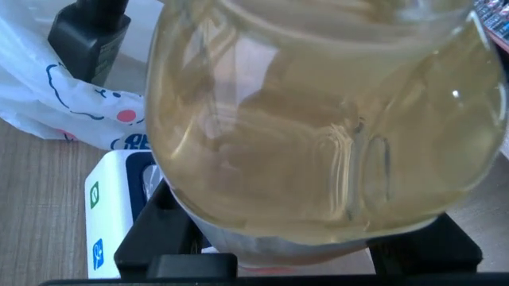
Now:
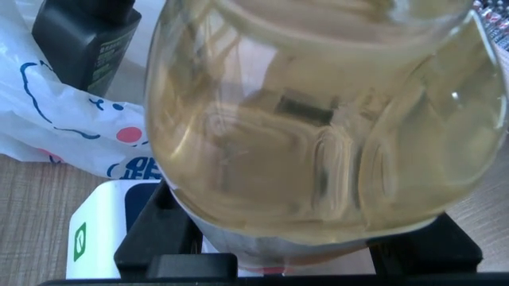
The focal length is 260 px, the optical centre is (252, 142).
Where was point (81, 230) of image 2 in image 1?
[95, 187]
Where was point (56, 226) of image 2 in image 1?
[74, 187]
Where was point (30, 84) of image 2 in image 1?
[53, 80]
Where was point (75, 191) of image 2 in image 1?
[86, 161]
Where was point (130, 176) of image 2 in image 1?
[129, 149]
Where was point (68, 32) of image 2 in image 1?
[76, 39]
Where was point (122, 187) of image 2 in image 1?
[123, 155]
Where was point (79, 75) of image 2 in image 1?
[85, 71]
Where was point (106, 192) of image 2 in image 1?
[111, 159]
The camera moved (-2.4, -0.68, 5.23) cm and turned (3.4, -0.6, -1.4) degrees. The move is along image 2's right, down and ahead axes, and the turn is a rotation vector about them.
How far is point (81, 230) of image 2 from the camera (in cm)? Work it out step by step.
Same point in image 1: (95, 187)
Lens distortion: small
With the camera's turn undone = (95, 187) rotated by (-3.4, 0.6, 1.4) degrees = (96, 199)
Shift in y = 199 - 230 = -31 px
Pixels from centre = 199 - 142 = 57 px
Depth = (focal length * move down - pixels from centre * move ahead) / shift = (260 * (-0.68) - 57 * 5.23) / (-31) = (-176.8 - 298.11) / (-31) = -474.91 / (-31) = 15.3 cm
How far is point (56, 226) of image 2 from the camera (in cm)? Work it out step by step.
Same point in image 1: (74, 187)
Lens distortion: small
With the camera's turn undone = (74, 187) rotated by (-3.4, 0.6, 1.4) degrees = (75, 198)
Shift in y = 198 - 226 = -28 px
Pixels from centre = 198 - 142 = 56 px
Depth = (focal length * move down - pixels from centre * move ahead) / shift = (260 * (-0.68) - 56 * 5.23) / (-28) = (-176.8 - 292.88) / (-28) = -469.68 / (-28) = 16.8 cm
